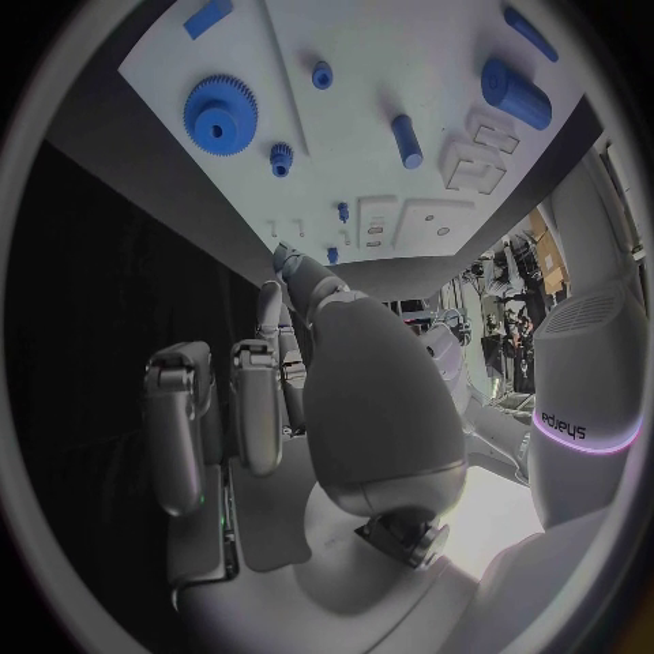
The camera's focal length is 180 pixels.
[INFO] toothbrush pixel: no toothbrush in this image
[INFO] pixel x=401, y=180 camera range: 6.8 inches
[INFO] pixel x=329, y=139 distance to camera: 4.8 inches
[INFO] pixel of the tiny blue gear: x=282, y=160
